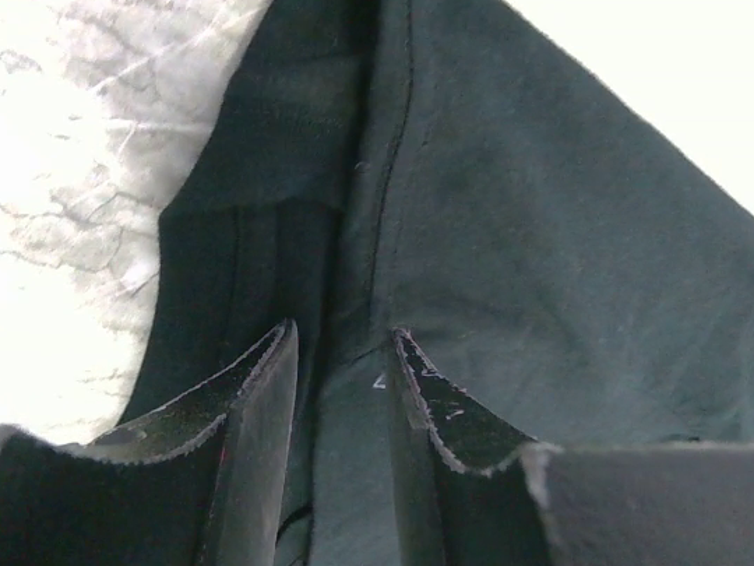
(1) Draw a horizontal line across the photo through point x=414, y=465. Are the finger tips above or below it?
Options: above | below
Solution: above
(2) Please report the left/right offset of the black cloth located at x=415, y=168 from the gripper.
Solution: Right by 1.9cm.
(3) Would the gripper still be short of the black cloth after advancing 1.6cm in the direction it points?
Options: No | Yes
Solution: Yes
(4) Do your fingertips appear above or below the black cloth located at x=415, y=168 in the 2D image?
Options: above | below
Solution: below
